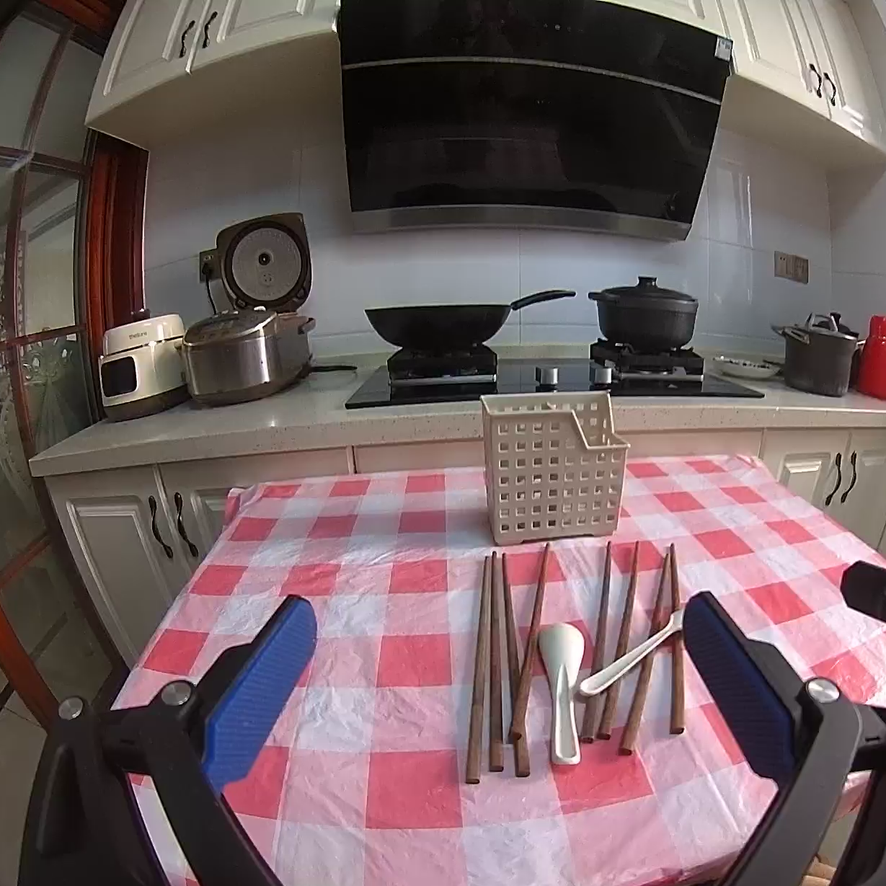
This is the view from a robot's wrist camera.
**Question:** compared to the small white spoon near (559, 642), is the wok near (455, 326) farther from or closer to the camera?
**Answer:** Farther.

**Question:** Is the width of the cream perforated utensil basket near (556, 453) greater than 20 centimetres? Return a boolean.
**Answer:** False

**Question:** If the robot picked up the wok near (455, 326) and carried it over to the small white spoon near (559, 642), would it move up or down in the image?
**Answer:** Down.

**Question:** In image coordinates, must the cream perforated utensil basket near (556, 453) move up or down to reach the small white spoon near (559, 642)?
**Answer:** Down.

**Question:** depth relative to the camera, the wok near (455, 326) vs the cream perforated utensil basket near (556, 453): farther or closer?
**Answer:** Farther.

